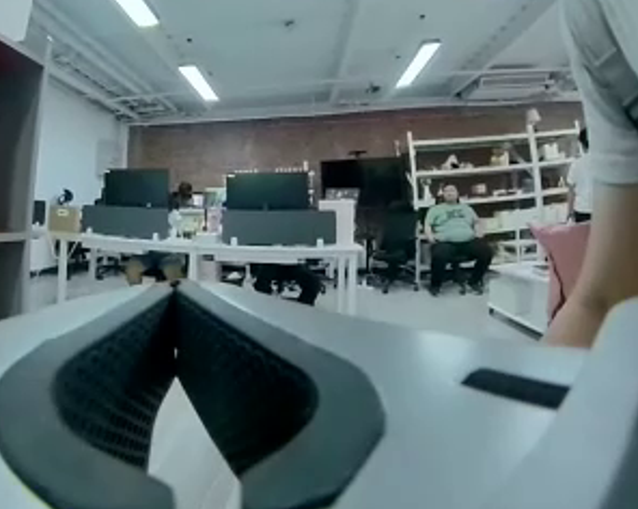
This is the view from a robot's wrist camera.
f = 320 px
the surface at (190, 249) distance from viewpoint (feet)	7.5
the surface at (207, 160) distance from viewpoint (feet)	15.0
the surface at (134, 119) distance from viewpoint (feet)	13.5
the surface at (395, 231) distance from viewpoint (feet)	15.0
